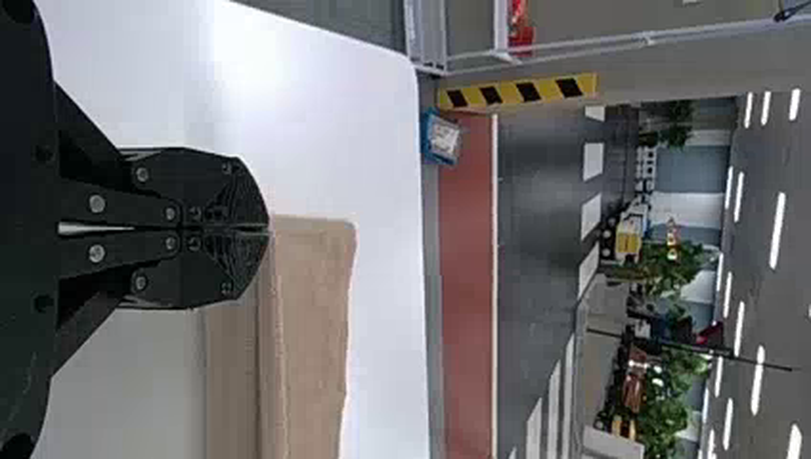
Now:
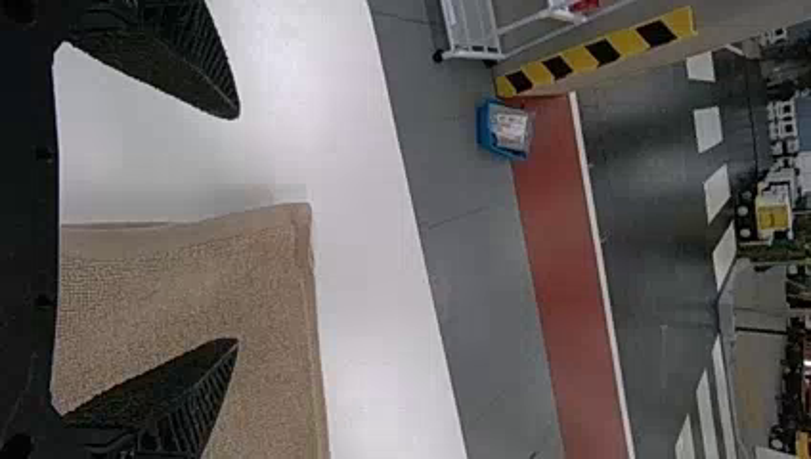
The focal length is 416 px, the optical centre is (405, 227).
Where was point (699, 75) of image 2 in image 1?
[593, 114]
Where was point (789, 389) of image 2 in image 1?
[616, 382]
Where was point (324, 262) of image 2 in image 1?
[379, 250]
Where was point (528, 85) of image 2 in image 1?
[464, 103]
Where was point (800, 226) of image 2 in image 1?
[644, 252]
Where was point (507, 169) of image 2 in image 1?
[435, 174]
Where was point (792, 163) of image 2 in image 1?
[647, 200]
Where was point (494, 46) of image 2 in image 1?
[441, 64]
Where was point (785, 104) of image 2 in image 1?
[650, 150]
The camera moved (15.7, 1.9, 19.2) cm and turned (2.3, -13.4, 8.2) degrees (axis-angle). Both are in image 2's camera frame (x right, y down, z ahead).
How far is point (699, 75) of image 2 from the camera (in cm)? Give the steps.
In image 1: (593, 114)
Lens distortion: small
With the camera's turn undone = (593, 114) rotated by (-2.3, 13.4, -8.2) degrees = (702, 80)
Shift in y = 80 - 75 = 5 px, too small to triangulate
Depth ≈ 572.2 cm
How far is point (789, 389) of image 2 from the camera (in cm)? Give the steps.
In image 1: (616, 382)
Lens distortion: small
With the camera's turn undone = (616, 382) rotated by (-2.3, 13.4, -8.2) degrees = (790, 385)
Shift in y = 385 - 389 = -4 px, too small to triangulate
Depth ≈ 849.1 cm
